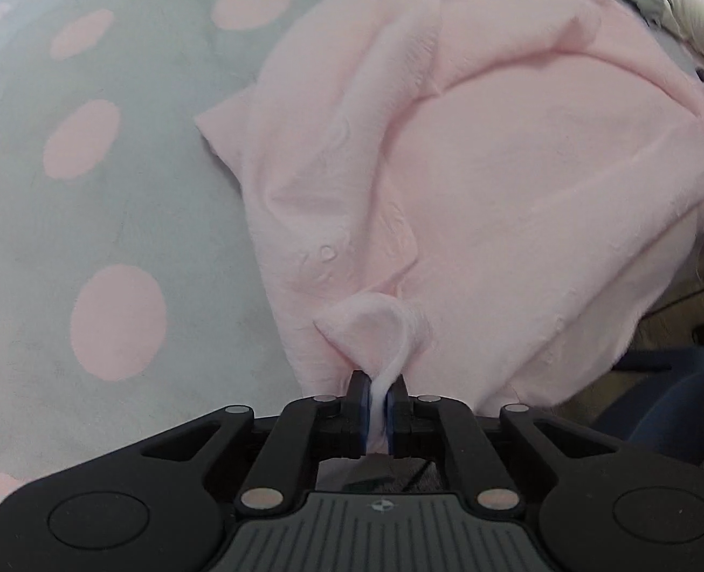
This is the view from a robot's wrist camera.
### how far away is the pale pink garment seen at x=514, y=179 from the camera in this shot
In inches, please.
Looks like 7.8 inches.

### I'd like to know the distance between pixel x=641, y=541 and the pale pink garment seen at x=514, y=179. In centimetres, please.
Best guess: 19.2 centimetres.

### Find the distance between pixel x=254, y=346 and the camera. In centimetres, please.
Maybe 21.2 centimetres.

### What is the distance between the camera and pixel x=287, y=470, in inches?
2.7 inches, roughly.

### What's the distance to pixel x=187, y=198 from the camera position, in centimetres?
It's roughly 22.9 centimetres from the lens.

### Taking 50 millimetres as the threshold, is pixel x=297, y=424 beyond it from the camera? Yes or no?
Yes.

